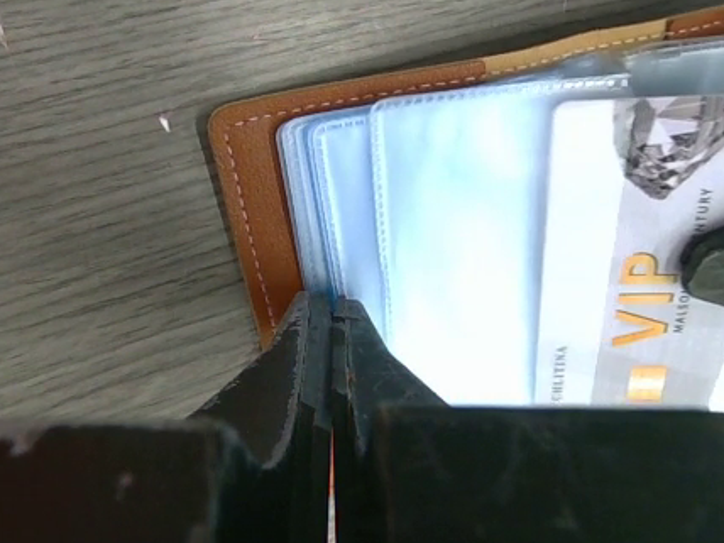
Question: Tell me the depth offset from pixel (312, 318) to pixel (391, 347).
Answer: 3.0 cm

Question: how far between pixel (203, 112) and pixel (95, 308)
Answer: 4.6 cm

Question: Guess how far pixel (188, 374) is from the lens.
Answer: 15.0 cm

